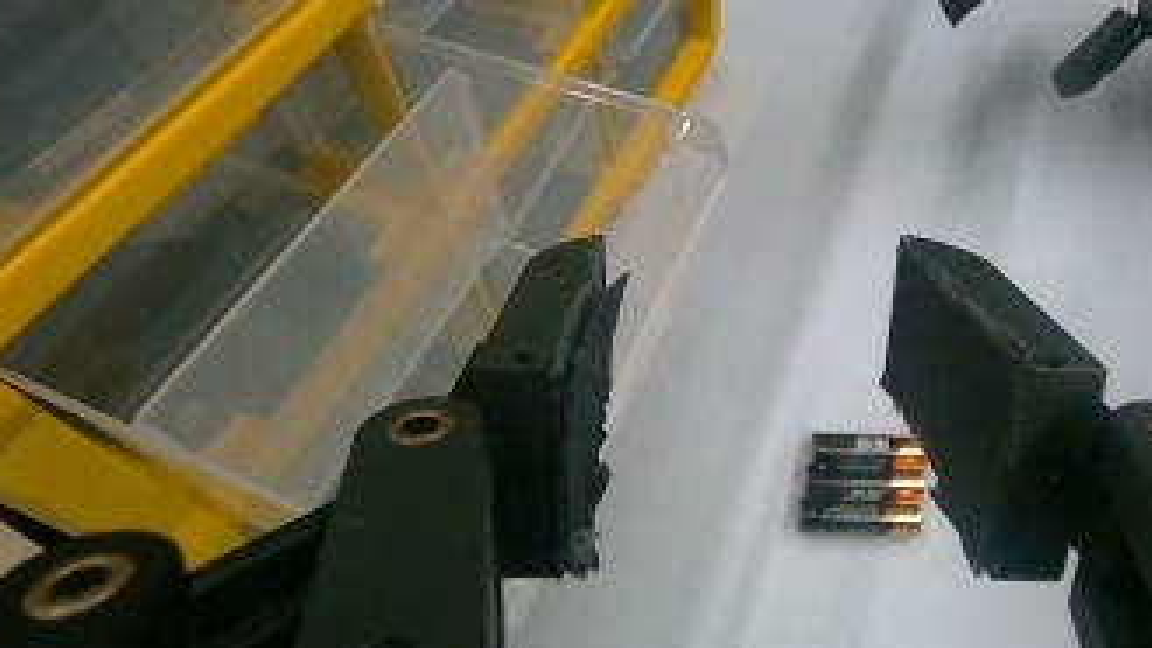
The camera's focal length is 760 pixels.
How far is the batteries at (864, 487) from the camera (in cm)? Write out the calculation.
Physical span: about 3.9 cm
Endpoints: (864, 436), (864, 530)
Span in the image = 530 - 436 = 94 px
Depth = focal length * physical span / span in the image = 760 * 3.9 / 94 = 31.5 cm
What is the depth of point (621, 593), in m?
0.304
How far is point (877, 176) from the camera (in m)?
0.441
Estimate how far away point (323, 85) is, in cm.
21.4
